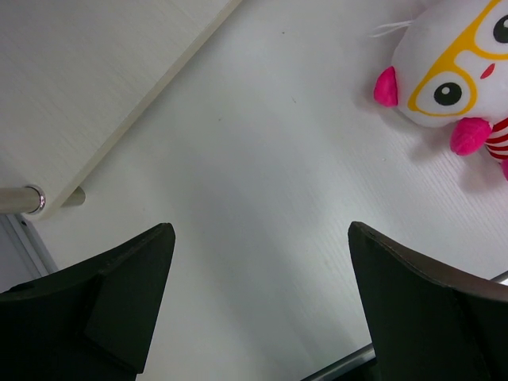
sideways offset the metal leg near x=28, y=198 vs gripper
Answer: Around 8.8 in to the left.
